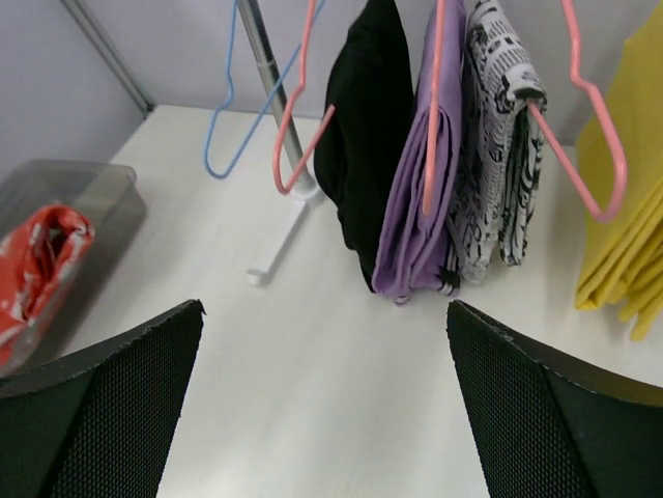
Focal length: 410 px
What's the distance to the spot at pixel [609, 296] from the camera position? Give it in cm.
43.2

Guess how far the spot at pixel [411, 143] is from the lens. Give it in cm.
32.0

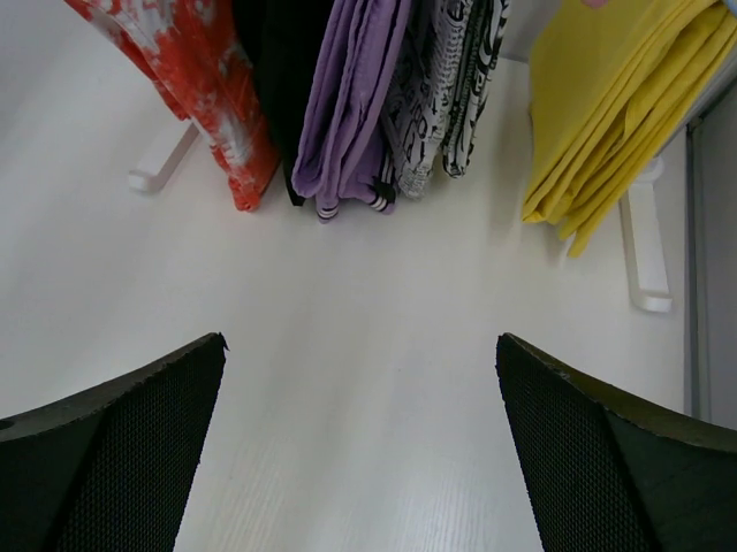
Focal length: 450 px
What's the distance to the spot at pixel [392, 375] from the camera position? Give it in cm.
43.5

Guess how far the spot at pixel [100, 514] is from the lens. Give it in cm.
8.1

